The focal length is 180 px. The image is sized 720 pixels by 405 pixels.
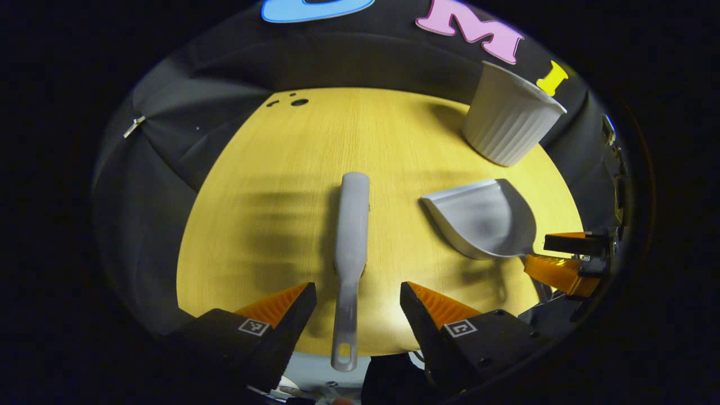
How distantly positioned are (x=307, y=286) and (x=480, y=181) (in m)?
0.34

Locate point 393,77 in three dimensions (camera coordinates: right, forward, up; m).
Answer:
(0.113, 0.442, 0.476)

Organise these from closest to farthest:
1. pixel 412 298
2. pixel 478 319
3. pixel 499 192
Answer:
pixel 478 319, pixel 412 298, pixel 499 192

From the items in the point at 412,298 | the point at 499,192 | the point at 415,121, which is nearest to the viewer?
the point at 412,298

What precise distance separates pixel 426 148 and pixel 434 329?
0.35m

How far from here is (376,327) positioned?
0.18 m

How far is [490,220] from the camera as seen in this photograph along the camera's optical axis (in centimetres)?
25.4

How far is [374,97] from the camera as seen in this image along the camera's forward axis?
0.46 m

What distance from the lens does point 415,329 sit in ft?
0.30

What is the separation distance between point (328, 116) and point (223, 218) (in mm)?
348

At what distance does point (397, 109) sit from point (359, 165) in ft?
0.87

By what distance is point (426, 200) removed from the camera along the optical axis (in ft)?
0.85

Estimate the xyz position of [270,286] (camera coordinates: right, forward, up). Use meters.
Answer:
(-0.118, 0.197, -0.122)

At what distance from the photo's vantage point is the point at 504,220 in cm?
25.3

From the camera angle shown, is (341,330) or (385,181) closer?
(341,330)

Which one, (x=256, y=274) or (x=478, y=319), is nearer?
(x=478, y=319)

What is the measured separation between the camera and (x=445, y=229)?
0.759 feet

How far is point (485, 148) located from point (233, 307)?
57.8 cm

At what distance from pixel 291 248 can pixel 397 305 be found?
16.3 cm

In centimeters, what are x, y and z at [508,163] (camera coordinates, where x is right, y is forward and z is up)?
(35.4, 30.8, 11.2)

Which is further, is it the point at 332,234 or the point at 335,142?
the point at 335,142

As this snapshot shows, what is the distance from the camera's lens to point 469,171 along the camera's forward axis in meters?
0.31

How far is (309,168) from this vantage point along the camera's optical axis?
0.980ft
